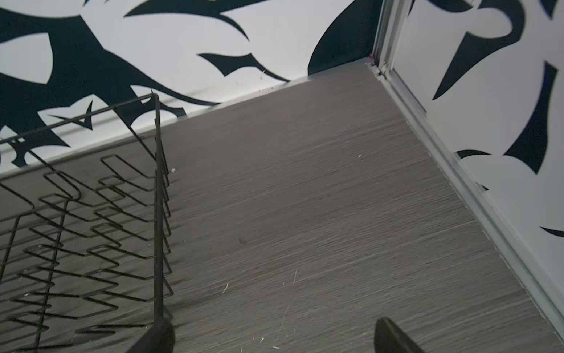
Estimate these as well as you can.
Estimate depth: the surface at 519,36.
29.5 cm.

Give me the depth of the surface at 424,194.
34.7 cm.

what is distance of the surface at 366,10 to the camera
46.4 cm.

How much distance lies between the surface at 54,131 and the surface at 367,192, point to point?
56.1 cm.

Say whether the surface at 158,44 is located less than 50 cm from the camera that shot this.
Yes.

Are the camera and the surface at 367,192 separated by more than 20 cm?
Yes.

